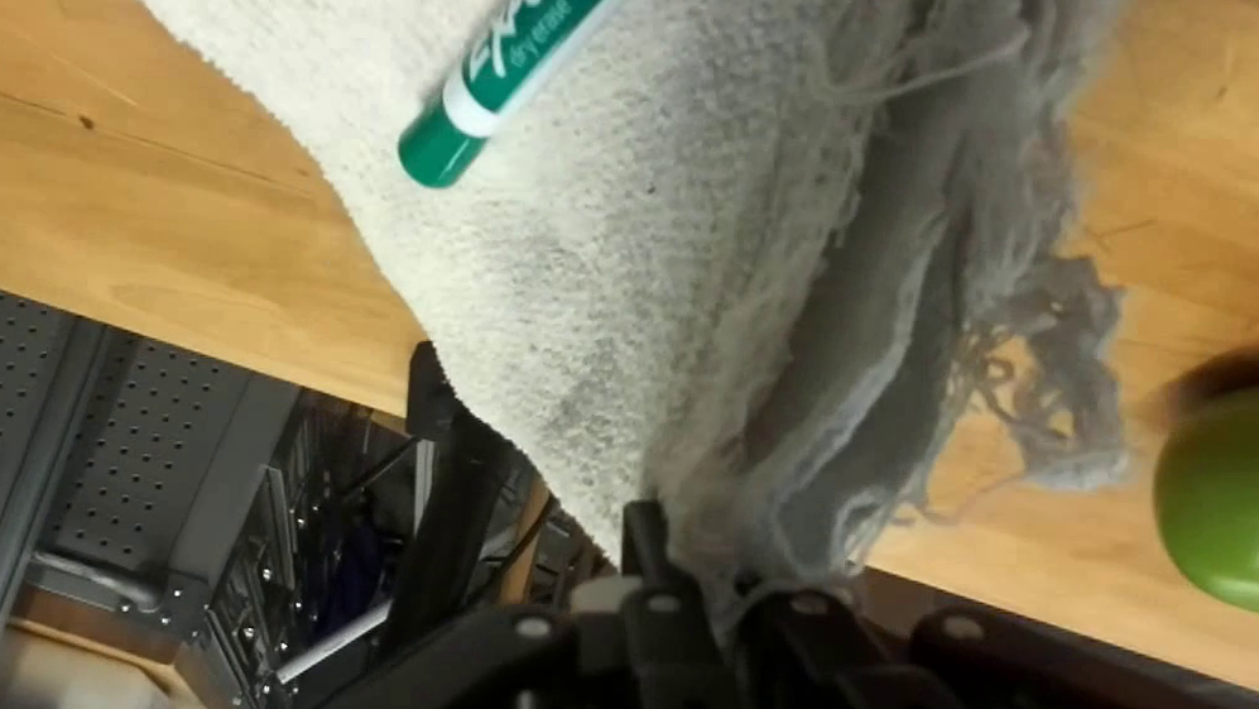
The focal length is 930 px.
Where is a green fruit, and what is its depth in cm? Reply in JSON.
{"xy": [1244, 496], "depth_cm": 24.7}
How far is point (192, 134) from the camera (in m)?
0.309
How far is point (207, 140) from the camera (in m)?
0.309
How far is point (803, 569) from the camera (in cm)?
14.5
